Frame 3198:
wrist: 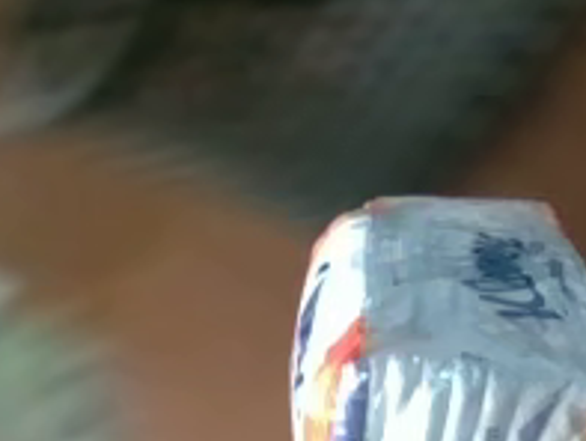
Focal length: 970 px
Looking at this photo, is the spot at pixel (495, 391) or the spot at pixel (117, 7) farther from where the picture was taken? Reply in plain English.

The spot at pixel (117, 7).

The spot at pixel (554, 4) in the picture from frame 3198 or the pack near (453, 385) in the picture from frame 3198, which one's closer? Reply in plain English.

Should be the pack near (453, 385) in the picture from frame 3198.

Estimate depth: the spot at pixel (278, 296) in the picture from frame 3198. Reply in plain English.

The depth is 796 mm.

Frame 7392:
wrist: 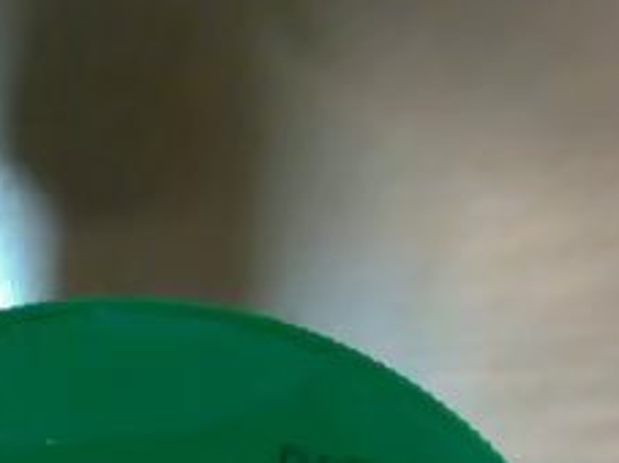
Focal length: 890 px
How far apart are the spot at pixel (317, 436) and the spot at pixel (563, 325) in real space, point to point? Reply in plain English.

Roughly 120 mm in a straight line.

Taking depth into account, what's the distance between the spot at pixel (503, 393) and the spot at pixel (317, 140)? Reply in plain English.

Best guess: 61 mm.

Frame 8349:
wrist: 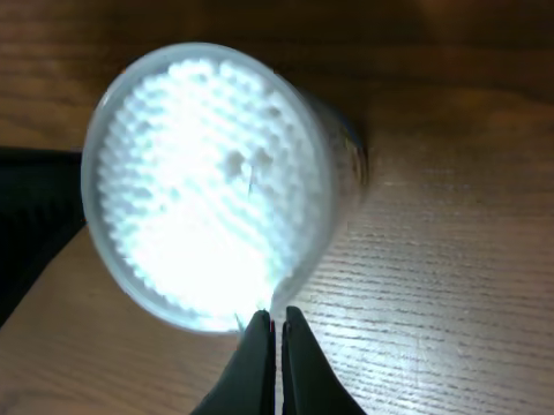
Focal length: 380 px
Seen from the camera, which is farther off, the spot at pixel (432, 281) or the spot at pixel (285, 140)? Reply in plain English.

The spot at pixel (432, 281) is further.

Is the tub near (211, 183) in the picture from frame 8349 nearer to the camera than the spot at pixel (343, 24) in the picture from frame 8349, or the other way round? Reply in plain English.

Pretty sure it's the tub near (211, 183) in the picture from frame 8349.

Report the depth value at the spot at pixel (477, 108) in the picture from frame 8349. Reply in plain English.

146 mm or so.

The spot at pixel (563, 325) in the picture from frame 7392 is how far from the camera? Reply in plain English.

About 177 mm.

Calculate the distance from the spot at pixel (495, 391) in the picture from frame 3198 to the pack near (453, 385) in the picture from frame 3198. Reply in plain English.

Approximately 3 mm.

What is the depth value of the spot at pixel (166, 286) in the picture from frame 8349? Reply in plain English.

Approximately 116 mm.

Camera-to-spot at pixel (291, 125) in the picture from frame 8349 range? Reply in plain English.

94 mm from the camera.

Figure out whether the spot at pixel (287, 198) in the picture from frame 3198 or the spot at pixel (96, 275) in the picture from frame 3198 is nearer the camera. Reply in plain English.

The spot at pixel (287, 198) in the picture from frame 3198, I think.

